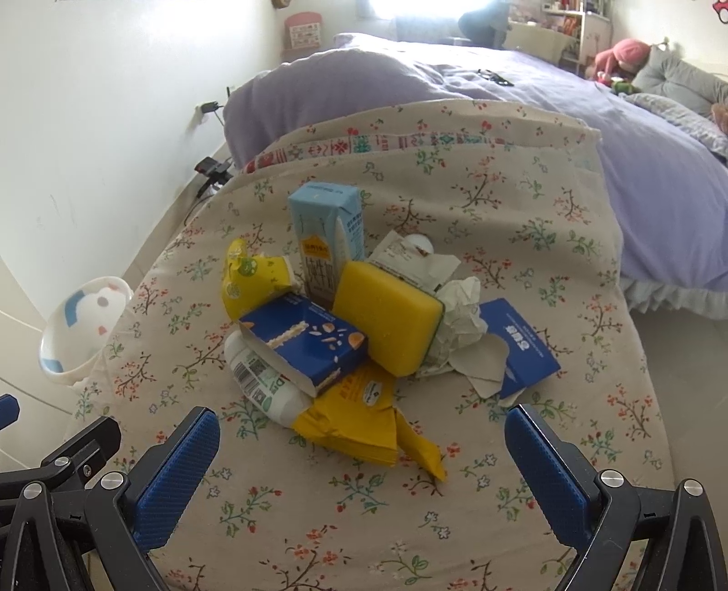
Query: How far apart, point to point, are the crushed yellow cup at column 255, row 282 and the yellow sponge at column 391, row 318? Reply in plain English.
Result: distance from the crushed yellow cup at column 255, row 282 to the yellow sponge at column 391, row 318 is roughly 11.1 centimetres
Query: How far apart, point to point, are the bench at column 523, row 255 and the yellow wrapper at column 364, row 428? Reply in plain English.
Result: distance from the bench at column 523, row 255 to the yellow wrapper at column 364, row 428 is roughly 25.6 centimetres
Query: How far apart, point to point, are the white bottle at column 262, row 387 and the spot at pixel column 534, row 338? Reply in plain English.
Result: distance from the white bottle at column 262, row 387 to the spot at pixel column 534, row 338 is roughly 23.3 centimetres
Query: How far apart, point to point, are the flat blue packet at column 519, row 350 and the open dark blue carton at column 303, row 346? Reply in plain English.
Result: distance from the flat blue packet at column 519, row 350 to the open dark blue carton at column 303, row 346 is roughly 17.4 centimetres
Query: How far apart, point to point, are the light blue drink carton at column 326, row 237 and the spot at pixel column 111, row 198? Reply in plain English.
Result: distance from the light blue drink carton at column 326, row 237 to the spot at pixel column 111, row 198 is roughly 84.2 centimetres
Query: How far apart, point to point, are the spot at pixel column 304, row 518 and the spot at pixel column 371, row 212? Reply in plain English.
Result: distance from the spot at pixel column 304, row 518 to the spot at pixel column 371, row 212 is roughly 29.9 centimetres
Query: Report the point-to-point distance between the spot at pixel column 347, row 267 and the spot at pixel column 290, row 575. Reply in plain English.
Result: As the crow flies, the spot at pixel column 347, row 267 to the spot at pixel column 290, row 575 is 24.1 centimetres.
